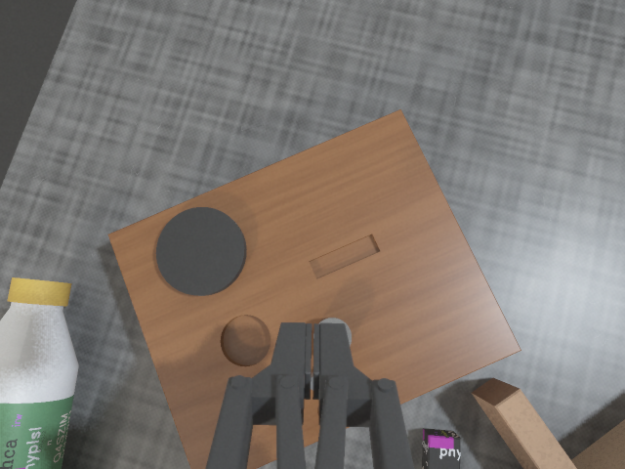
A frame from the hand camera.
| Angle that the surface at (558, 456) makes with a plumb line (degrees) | 90 |
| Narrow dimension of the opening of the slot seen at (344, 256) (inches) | 0.4 |
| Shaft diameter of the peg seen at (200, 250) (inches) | 1.8 |
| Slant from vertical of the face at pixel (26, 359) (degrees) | 51 |
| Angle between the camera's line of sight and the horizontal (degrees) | 80 |
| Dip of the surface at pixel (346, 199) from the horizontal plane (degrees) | 0 |
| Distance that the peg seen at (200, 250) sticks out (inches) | 0.3 |
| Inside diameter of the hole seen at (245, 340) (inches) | 1.0 |
